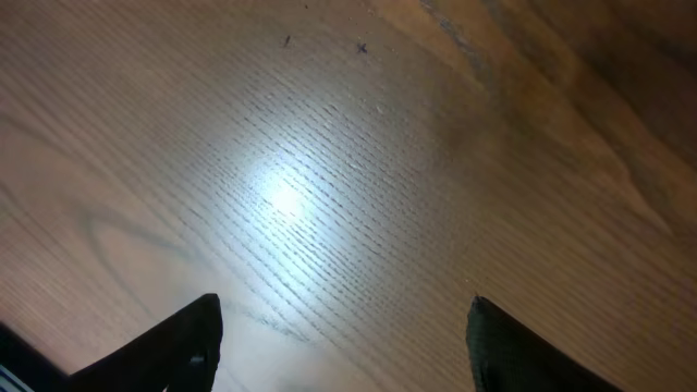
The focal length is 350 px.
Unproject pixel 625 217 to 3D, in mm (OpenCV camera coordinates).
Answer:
(128, 10, 159)

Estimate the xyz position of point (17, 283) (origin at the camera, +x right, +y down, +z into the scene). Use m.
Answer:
(-0.266, 0.073, 0.285)

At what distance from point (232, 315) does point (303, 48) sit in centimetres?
17.4

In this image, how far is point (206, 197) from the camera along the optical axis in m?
0.213

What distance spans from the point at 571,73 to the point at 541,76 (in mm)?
11

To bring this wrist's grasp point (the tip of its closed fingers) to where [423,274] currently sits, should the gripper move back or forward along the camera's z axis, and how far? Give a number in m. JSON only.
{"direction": "forward", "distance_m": 0.098}

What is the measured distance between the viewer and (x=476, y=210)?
175 millimetres

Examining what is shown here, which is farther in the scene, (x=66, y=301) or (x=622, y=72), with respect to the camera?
(x=66, y=301)

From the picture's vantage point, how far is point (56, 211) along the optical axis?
0.816 ft

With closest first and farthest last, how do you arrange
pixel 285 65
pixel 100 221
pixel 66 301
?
pixel 285 65
pixel 100 221
pixel 66 301

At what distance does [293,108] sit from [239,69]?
1.40 inches

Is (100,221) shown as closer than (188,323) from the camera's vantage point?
No

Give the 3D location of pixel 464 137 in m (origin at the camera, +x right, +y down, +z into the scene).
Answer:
(0.056, -0.027, 0.166)

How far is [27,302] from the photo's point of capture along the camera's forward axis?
28.8cm

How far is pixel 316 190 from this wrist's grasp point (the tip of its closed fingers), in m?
0.106

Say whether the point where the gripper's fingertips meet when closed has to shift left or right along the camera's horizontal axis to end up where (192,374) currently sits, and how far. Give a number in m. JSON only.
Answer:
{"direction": "left", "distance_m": 0.035}

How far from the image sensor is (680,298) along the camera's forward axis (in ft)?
0.538

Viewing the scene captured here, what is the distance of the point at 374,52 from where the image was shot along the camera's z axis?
0.165 meters

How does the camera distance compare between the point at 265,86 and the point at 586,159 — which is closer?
the point at 586,159

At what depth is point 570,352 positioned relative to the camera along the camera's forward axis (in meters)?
0.185

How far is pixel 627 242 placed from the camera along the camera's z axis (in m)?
0.162

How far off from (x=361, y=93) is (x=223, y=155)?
8.6 cm

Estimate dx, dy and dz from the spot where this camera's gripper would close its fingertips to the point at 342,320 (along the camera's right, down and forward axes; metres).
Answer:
(-0.002, 0.042, 0.120)

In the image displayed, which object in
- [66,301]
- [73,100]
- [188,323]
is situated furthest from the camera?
[66,301]

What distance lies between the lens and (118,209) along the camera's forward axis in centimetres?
23.4

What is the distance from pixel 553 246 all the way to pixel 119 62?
25.4 centimetres

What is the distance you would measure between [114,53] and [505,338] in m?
0.235
